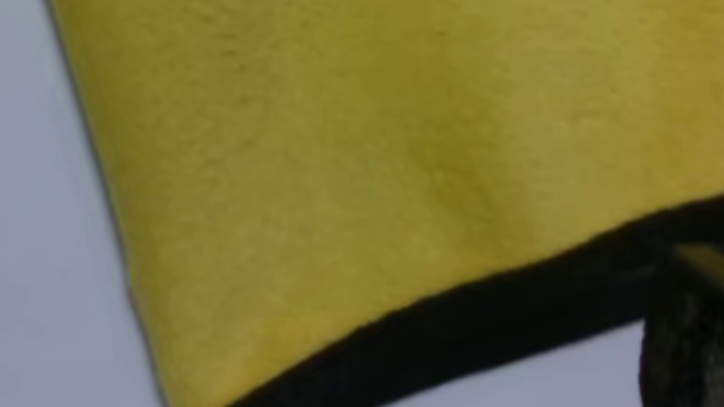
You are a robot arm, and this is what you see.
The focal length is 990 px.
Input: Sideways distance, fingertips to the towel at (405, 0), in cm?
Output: right: 3.0 cm
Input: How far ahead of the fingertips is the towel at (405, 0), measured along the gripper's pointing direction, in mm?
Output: approx. 92 mm
